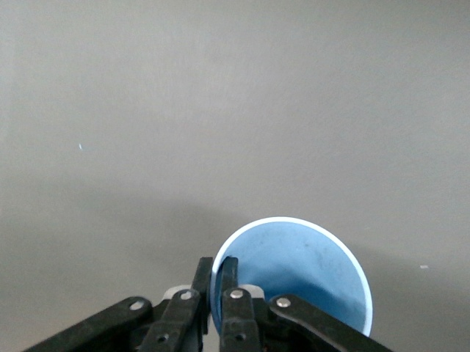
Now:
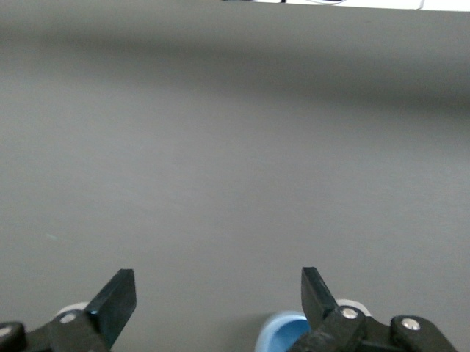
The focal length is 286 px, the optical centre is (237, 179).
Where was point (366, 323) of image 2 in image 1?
on the gripper
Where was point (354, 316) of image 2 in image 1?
on the gripper
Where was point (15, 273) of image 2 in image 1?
[45, 182]
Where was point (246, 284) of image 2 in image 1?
hidden
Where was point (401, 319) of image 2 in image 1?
on the gripper
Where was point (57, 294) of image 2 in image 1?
[83, 207]
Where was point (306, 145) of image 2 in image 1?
[389, 42]
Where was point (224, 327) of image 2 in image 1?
hidden
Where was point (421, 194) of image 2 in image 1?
out of view
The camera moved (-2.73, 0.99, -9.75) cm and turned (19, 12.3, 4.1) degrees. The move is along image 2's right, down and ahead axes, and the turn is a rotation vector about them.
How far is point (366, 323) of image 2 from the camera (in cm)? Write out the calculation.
Match in image 1: it moves with the camera, so can't triangulate
Depth ≈ 10.1 cm
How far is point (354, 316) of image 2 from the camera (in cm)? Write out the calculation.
Match in image 1: it moves with the camera, so can't triangulate
Depth ≈ 10.2 cm
